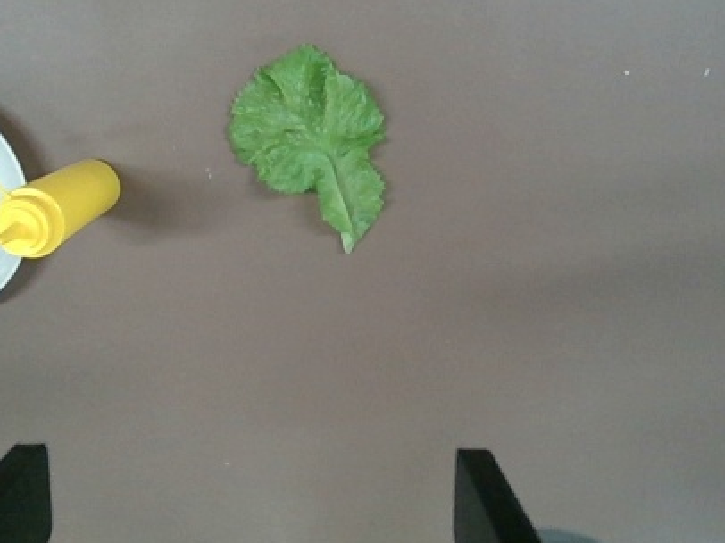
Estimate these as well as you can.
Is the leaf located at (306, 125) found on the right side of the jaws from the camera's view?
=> Yes.
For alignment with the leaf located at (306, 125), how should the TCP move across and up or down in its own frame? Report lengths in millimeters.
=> Right by 16 millimeters, up by 84 millimeters.
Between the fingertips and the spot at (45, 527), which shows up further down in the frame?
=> The spot at (45, 527).
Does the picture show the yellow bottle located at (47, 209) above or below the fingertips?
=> Above.
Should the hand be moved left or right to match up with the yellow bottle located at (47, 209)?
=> Left.
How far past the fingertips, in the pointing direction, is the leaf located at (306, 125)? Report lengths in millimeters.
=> 407 millimeters.
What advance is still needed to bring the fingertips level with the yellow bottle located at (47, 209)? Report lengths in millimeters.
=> 289 millimeters.
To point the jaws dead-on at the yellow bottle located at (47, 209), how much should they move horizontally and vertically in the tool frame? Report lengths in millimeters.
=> Left by 153 millimeters, up by 29 millimeters.
